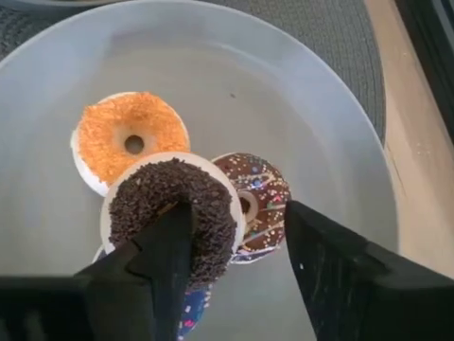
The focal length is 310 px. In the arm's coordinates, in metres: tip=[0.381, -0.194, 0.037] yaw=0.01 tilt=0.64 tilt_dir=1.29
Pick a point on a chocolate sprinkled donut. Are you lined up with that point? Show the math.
Chocolate sprinkled donut: pixel (151, 192)
Where the gripper would land, going straight down: (235, 221)
Offset right in the picture ~ -0.030 m
Offset up in the picture ~ 0.008 m
Picture right, in the arm's axes = (cos(yaw), sin(yaw)) = (cos(0.01), sin(0.01)) = (1.000, 0.010)
Picture up, in the arm's axes = (-sin(yaw), cos(yaw)) = (-0.010, 1.000)
Move = offset right * picture right + offset up * picture up = -0.030 * (1.000, 0.010) + 0.008 * (-0.010, 1.000) = (-0.030, 0.008) m
New position = tip + move = (0.381, -0.194) + (-0.030, 0.008) = (0.351, -0.186) m
Length of the move = sqrt((-0.030)**2 + 0.008**2) = 0.031 m
Lined up (within 0.02 m)? 0.031 >= 0.02, so no
